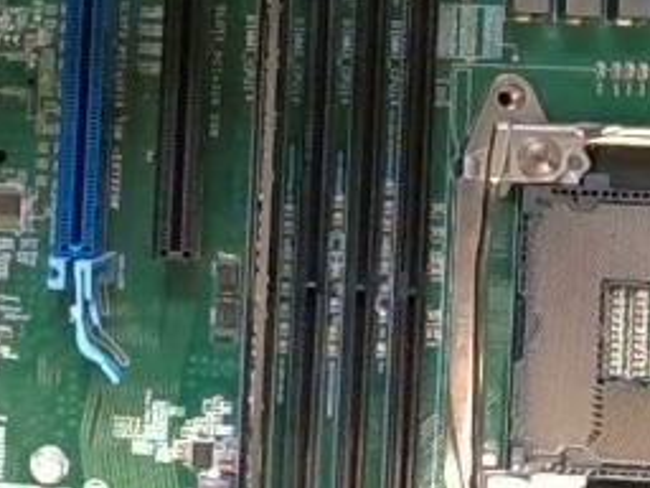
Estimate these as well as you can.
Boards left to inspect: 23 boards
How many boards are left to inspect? There are 23 boards left to inspect.
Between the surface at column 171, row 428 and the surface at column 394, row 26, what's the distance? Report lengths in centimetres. 9.7 cm
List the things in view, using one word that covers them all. Motherboard
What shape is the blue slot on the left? The blue slot is long, straight and narrow.
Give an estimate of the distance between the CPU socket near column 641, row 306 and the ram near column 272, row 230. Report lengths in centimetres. 7.7 cm
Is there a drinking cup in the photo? No, there isn't.
